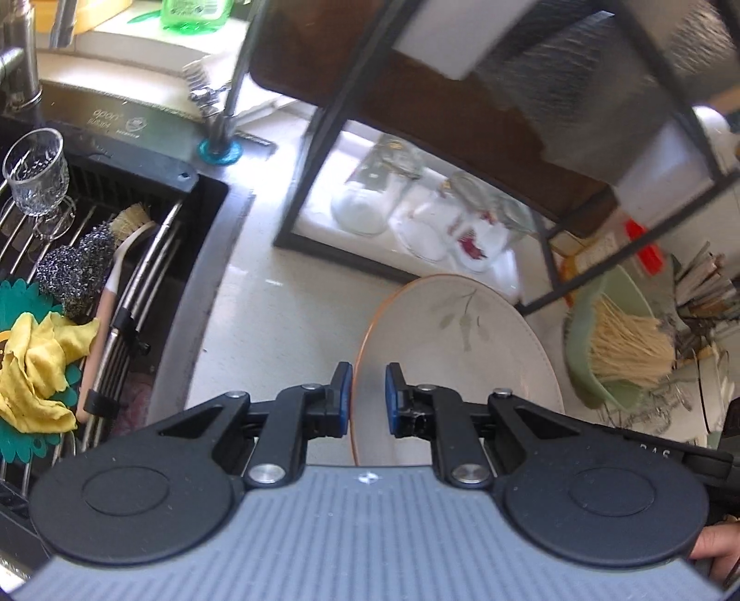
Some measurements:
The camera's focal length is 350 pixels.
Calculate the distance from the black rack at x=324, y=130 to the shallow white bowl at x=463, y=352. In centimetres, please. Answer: 16.4 centimeters
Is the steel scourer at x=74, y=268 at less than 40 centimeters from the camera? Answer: Yep
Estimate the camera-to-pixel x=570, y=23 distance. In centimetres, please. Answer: 12.1 centimeters
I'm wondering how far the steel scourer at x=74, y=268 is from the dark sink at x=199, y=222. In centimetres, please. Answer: 12.9 centimeters
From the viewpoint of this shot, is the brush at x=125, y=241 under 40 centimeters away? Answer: Yep
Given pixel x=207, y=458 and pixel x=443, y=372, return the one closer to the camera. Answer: Pixel x=207, y=458
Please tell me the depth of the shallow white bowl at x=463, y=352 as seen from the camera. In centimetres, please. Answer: 21.8 centimeters
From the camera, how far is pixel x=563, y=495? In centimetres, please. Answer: 4.8 centimeters
